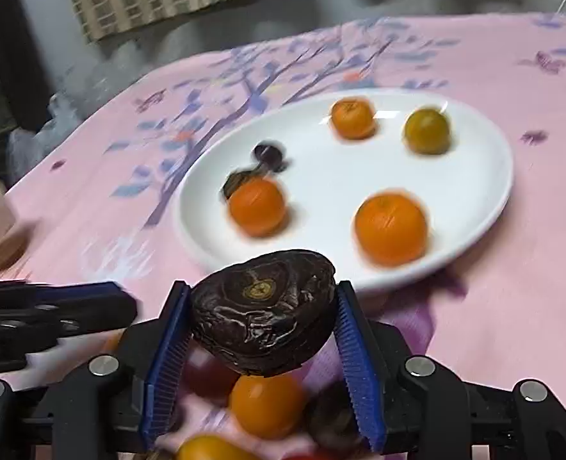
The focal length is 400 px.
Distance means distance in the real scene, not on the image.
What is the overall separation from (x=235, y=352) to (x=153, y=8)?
4.222 ft

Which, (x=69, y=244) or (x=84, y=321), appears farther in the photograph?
(x=69, y=244)

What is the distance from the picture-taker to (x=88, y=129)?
1.955ft

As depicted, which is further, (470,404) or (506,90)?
(506,90)

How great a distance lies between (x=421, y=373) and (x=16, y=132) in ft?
4.758

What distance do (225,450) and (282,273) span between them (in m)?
0.087

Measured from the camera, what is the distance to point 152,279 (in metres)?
0.287

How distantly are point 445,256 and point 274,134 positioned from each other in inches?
9.31

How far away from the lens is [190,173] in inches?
12.79

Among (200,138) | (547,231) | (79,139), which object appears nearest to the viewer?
(547,231)

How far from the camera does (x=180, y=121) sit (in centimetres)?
51.4

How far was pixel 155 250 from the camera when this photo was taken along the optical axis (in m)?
0.314

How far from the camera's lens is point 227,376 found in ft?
0.599

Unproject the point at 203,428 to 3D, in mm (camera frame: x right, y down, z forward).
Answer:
(-41, 106, 188)

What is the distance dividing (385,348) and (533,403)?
3.7 centimetres

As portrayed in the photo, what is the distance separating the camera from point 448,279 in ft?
0.718

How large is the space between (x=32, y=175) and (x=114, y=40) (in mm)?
977

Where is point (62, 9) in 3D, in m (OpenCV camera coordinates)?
(-0.865, -0.850, 1.192)

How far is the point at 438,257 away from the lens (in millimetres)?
189

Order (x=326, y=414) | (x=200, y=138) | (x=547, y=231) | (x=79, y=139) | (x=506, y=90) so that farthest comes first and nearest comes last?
(x=79, y=139), (x=200, y=138), (x=506, y=90), (x=547, y=231), (x=326, y=414)

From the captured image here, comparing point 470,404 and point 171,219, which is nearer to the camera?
point 470,404

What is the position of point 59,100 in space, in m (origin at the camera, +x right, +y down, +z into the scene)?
(-0.792, -0.447, 1.184)

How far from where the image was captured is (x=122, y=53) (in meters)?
1.272
